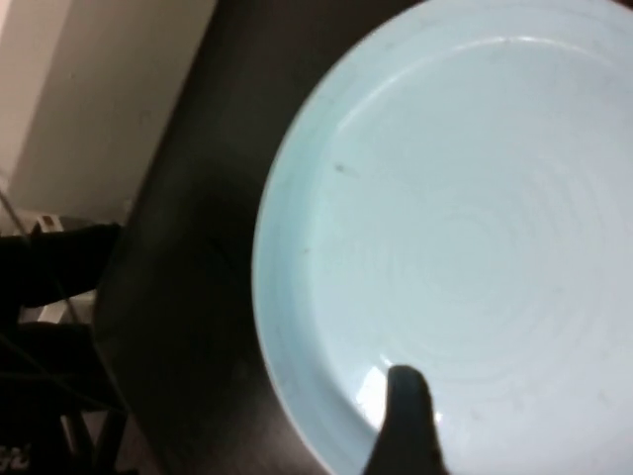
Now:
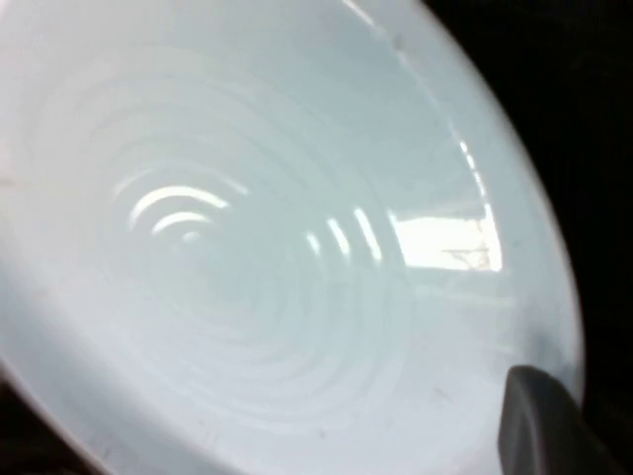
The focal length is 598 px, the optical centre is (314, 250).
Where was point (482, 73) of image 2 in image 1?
out of view
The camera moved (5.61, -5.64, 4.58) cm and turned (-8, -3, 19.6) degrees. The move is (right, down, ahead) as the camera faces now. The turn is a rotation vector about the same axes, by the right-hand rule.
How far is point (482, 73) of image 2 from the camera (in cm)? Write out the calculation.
In image 1: out of view, so can't triangulate
Depth by eye ≈ 11.6 cm
